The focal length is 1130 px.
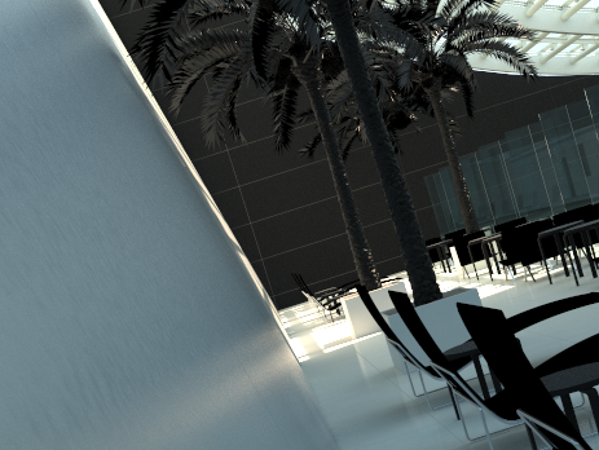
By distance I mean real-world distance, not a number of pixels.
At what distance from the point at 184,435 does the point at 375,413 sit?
28.9 feet

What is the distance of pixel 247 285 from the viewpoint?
10.8 meters

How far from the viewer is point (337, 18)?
12618 mm

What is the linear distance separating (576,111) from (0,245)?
20.0 meters

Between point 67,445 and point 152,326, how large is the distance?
0.86m

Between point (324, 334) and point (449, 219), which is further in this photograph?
point (449, 219)

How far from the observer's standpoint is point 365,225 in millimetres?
37282

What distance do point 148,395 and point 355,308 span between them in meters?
16.9

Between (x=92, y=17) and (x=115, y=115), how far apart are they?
7.07 m

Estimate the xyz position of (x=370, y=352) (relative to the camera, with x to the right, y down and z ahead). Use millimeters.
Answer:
(966, 1727, 15239)

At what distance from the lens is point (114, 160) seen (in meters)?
2.82

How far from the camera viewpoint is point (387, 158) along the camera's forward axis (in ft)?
41.2

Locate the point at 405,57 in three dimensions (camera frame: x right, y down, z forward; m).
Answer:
(2.43, -3.77, 26.74)

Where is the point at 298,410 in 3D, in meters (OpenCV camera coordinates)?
(-0.01, 0.86, 5.21)

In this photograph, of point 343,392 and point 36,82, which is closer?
point 36,82

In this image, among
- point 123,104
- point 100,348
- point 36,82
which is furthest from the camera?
point 123,104

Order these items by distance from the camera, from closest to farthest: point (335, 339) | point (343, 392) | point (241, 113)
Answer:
1. point (343, 392)
2. point (335, 339)
3. point (241, 113)

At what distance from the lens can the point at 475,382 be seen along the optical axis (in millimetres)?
9984

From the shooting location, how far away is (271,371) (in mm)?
4720

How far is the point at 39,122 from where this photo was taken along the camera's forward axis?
173cm

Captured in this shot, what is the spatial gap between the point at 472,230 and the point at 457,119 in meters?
12.2

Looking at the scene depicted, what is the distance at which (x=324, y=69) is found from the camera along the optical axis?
19206 mm

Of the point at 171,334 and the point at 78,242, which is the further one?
the point at 171,334
